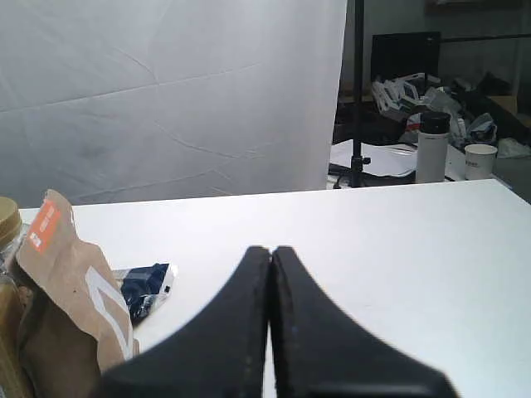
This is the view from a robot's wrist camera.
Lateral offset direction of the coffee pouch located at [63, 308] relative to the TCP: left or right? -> left
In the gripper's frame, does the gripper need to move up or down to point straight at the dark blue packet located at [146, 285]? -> down
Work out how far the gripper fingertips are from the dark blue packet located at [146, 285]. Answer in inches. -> 14.3
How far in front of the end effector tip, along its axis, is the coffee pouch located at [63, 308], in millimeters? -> 109
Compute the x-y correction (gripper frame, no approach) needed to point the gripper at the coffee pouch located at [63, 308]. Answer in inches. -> left by 4.8, down by 3.4
